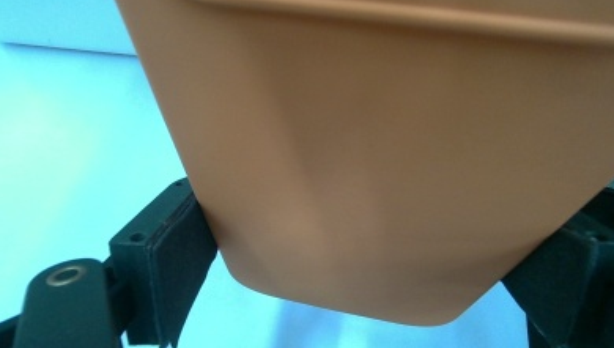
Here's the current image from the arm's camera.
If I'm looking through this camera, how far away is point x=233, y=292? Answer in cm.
16.8 cm.
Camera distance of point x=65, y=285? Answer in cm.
6.1 cm.
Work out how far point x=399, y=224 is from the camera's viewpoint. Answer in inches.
2.7 in.
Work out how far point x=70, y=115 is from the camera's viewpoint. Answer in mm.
224 mm.
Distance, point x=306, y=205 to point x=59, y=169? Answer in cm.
20.2 cm.
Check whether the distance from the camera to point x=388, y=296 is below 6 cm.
No.
